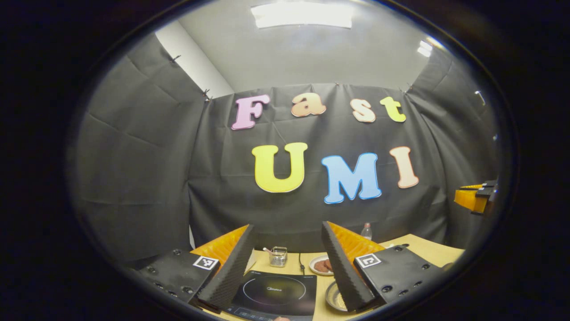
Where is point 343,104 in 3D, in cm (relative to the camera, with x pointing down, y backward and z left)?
(-52.2, -96.5, -45.6)

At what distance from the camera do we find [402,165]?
29.27 inches

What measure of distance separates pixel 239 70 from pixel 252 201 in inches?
102.21

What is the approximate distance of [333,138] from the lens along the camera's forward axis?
894 millimetres

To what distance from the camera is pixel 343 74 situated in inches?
77.08

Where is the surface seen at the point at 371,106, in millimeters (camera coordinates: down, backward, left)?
(-520, -927, -710)

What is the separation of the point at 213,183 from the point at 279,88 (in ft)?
3.440

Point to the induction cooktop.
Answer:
[274, 291]

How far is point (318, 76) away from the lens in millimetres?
2135

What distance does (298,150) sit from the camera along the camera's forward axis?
89.0cm

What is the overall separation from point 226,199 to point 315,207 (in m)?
0.572

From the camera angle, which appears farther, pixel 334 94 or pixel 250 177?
pixel 334 94

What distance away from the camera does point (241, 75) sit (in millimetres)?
2146

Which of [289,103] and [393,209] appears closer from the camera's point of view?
[393,209]

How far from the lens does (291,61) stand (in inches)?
72.98

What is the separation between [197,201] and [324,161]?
941 millimetres

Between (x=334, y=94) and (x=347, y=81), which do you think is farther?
(x=347, y=81)

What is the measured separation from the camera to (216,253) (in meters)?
0.079
